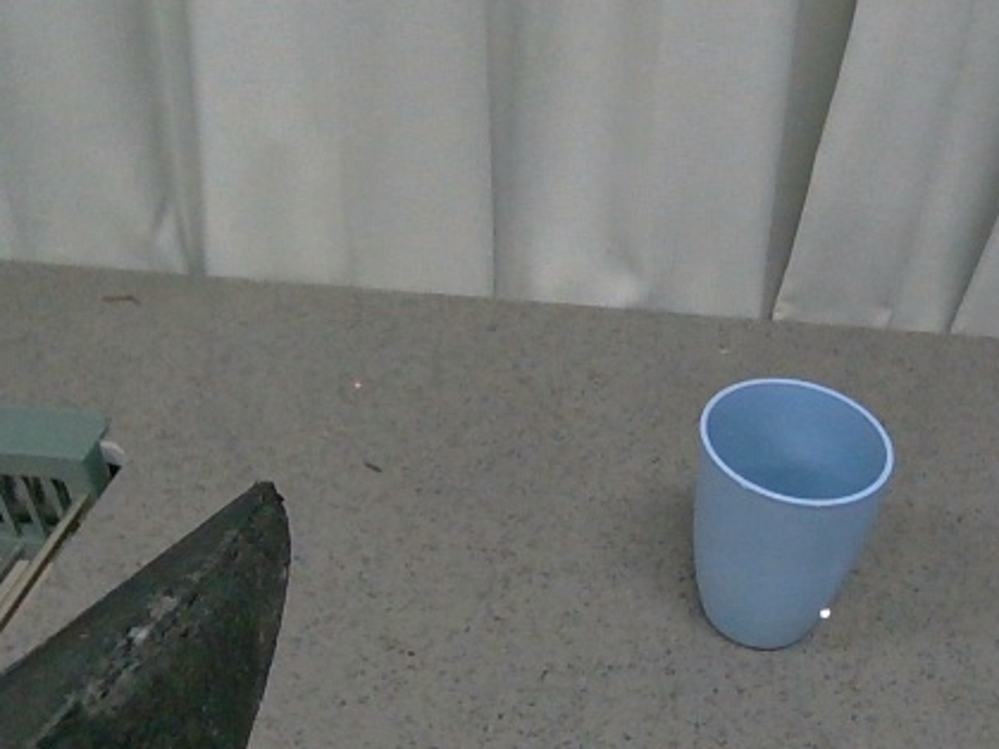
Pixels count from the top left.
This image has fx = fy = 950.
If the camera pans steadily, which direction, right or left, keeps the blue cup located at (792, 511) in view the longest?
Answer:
right
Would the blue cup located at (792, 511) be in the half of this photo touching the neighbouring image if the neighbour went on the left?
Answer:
no
